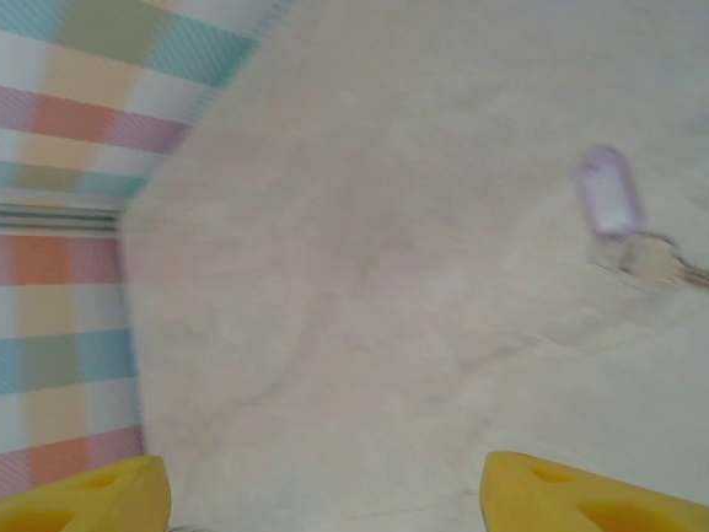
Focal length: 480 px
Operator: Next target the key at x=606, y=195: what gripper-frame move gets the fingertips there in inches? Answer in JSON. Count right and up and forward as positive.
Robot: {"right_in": 5.6, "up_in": 0.5, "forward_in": 6.6}
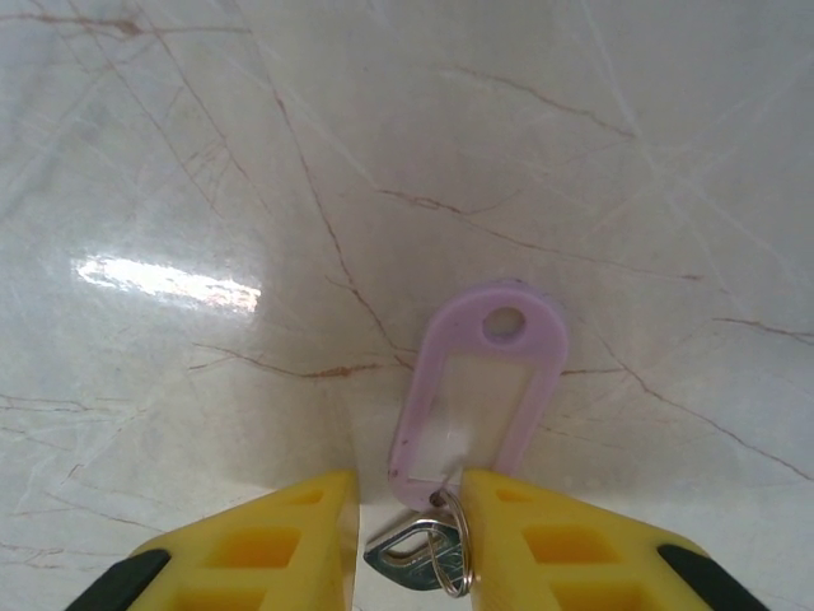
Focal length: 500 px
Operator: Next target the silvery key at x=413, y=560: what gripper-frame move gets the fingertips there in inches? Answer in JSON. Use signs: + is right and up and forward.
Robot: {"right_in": 0.0, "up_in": -0.8, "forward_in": 0.0}
